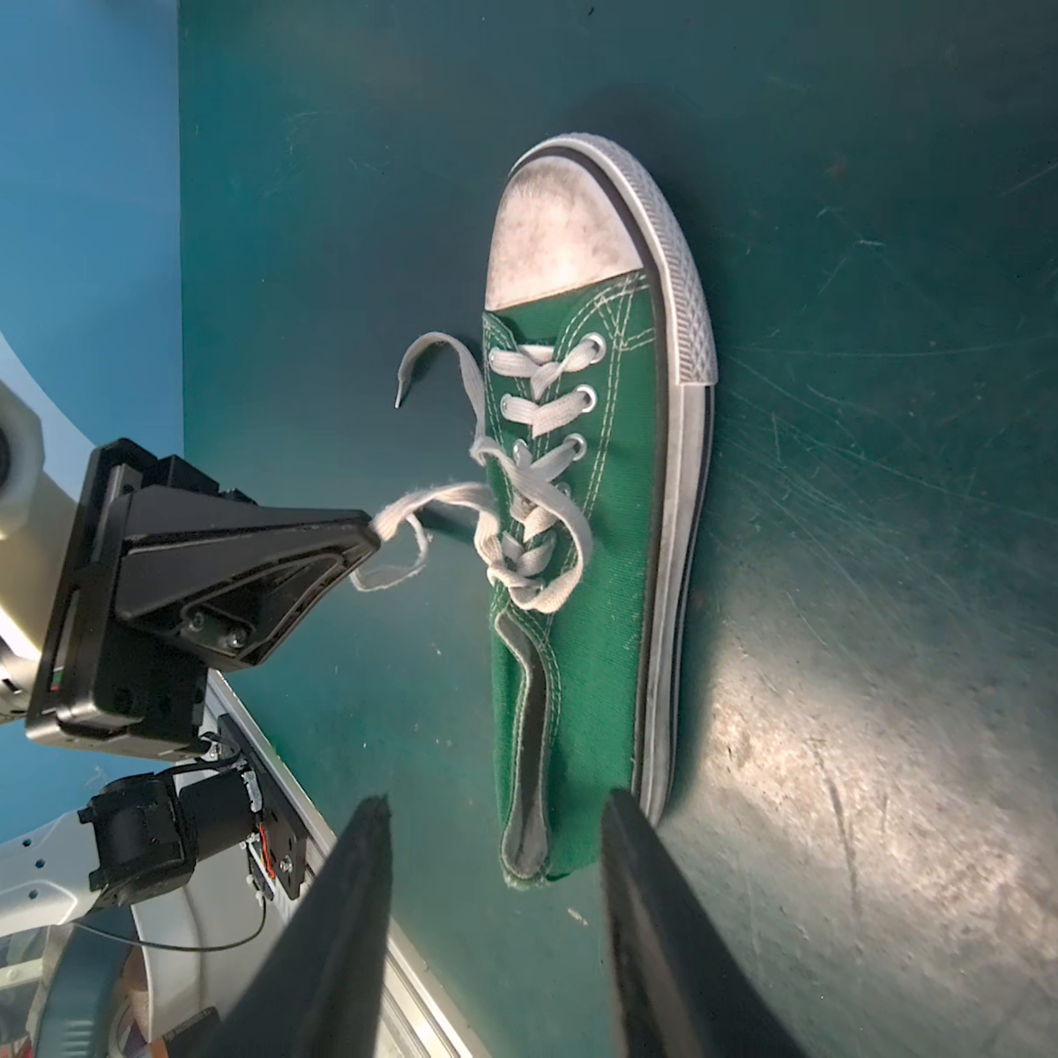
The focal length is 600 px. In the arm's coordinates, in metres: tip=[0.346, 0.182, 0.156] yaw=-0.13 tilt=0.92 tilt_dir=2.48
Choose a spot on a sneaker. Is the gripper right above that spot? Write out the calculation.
Sneaker: pixel (587, 383)
Spot straight below the gripper: (817, 634)
Gap right in the image ≈ -0.065 m
Gap up in the image ≈ 0.077 m
Image right, in the arm's axes = (cos(yaw), sin(yaw)) = (cos(-0.13), sin(-0.13)) = (0.992, -0.130)
Image up, in the arm's axes = (-sin(yaw), cos(yaw)) = (0.130, 0.992)
Move = gap right × image right + gap up × image up = -0.065 × (0.992, -0.130) + 0.077 × (0.130, 0.992) = (-0.054, 0.085) m
Target = tip + move = (0.346, 0.182) + (-0.054, 0.085) = (0.292, 0.267) m
Length of the move = √((-0.054)² + 0.085²) = 0.101 m
Lined up (within 0.02 m)? 0.101 ≥ 0.02, so no
